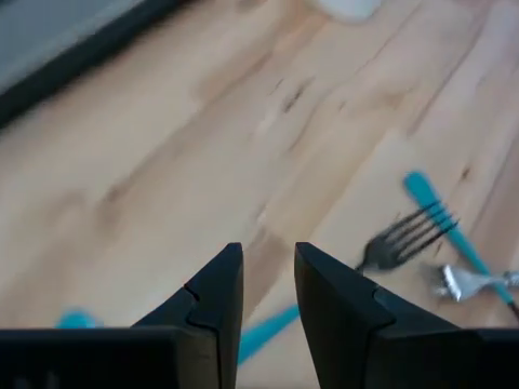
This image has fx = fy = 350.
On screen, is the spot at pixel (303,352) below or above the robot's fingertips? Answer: below
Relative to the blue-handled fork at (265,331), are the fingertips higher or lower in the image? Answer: higher
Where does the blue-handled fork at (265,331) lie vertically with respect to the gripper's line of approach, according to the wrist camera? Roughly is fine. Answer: down: 0.10 metres
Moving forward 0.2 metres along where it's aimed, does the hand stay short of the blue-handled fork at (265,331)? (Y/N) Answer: N
